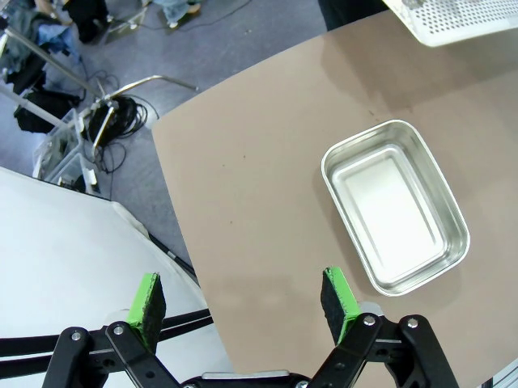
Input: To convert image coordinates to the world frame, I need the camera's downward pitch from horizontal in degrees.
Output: 70 deg
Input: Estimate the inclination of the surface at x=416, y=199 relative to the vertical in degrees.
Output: 88 deg
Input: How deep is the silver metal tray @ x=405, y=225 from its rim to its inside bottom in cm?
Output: 4.8 cm
